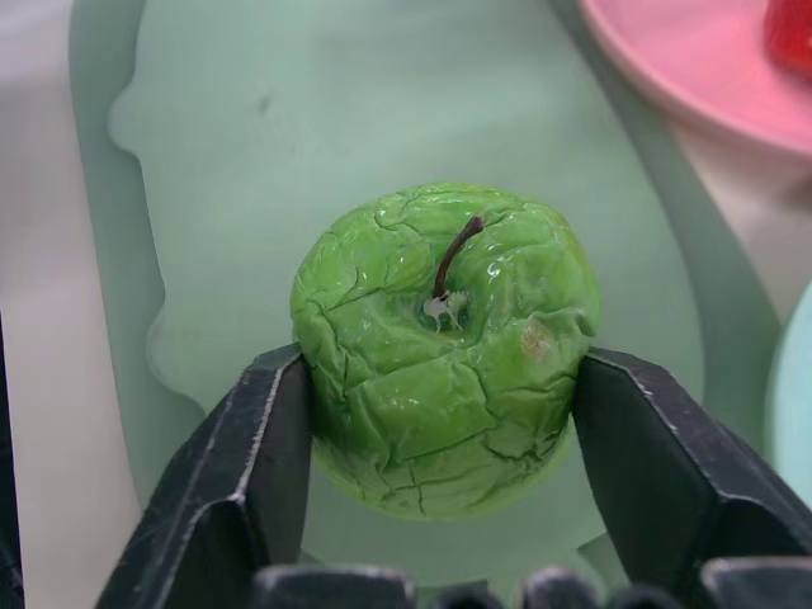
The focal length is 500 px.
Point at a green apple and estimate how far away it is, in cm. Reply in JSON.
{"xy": [444, 341], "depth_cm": 8.3}
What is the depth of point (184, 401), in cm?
15.9
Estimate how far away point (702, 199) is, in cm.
16.9
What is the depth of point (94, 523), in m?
0.152
